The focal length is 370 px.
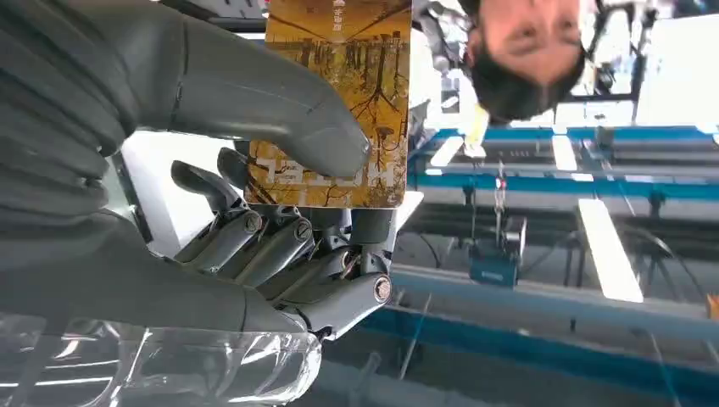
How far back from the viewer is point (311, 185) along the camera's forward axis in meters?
0.125

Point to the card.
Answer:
(360, 75)
